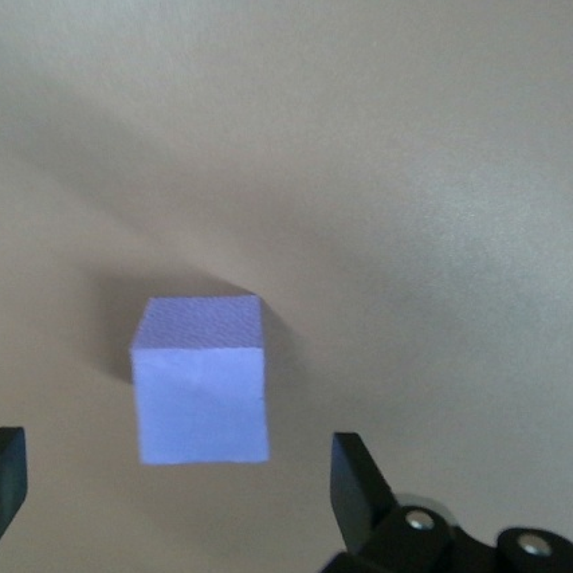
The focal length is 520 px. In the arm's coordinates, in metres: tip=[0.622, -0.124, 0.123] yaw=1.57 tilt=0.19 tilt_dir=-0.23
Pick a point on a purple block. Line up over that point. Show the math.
Purple block: pixel (197, 384)
Spot straight below the gripper: (195, 360)
Offset right in the image: about 0.000 m
Offset up in the image: about -0.012 m
Image right, in the arm's axes = (cos(yaw), sin(yaw)) = (cos(1.57), sin(1.57)) = (0.001, 1.000)
Image up, in the arm's axes = (-sin(yaw), cos(yaw)) = (-1.000, 0.001)
Move = offset right * image right + offset up * image up = 0.000 * (0.001, 1.000) + (-0.012) * (-1.000, 0.001) = (0.012, 0.000) m
Goal = tip + move = (0.622, -0.124) + (0.012, 0.000) = (0.634, -0.124) m
Length of the move = sqrt(0.012^2 + 0.000^2) = 0.012 m
Lined up already (within 0.02 m)? 0.012 < 0.02, so yes
